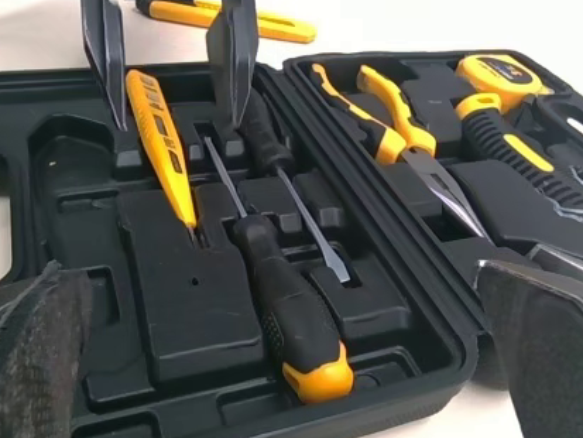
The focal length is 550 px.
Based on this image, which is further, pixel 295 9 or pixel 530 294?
pixel 295 9

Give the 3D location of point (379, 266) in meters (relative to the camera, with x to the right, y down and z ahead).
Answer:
(0.035, 0.019, 0.231)

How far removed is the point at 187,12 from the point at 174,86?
14.9cm

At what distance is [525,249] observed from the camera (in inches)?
9.99

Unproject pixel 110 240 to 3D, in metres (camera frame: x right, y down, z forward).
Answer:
(-0.078, 0.009, 0.234)

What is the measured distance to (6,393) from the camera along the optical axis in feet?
0.197

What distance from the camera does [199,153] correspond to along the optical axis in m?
0.278

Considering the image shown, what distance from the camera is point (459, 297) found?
0.706 feet

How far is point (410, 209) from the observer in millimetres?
248

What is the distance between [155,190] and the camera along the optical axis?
0.805 feet

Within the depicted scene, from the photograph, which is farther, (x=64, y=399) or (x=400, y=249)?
(x=400, y=249)

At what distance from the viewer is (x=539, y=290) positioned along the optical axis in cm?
8.3

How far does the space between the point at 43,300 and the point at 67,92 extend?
24.8cm

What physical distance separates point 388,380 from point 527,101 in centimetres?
22.4

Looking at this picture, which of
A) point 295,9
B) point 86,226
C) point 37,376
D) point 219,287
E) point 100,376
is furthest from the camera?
point 295,9

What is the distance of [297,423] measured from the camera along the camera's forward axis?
166 mm

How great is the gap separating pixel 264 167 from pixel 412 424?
13.6 centimetres

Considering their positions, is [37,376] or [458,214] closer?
[37,376]

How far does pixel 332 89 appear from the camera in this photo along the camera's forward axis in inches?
12.80

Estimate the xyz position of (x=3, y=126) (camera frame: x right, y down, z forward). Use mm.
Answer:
(-141, -45, 261)

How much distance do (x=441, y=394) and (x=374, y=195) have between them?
0.103m

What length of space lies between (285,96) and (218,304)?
15.1cm

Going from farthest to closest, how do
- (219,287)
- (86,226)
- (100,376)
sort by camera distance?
(86,226), (219,287), (100,376)
